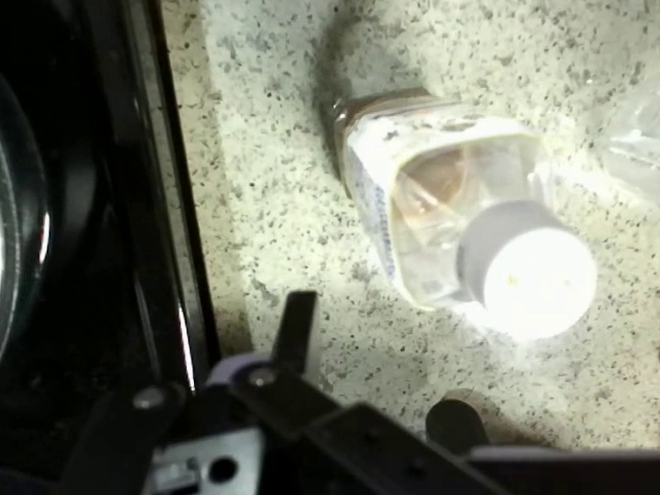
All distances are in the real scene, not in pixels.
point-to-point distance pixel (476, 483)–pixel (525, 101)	311mm.
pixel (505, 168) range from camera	192mm.
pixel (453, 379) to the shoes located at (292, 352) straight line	Not found.
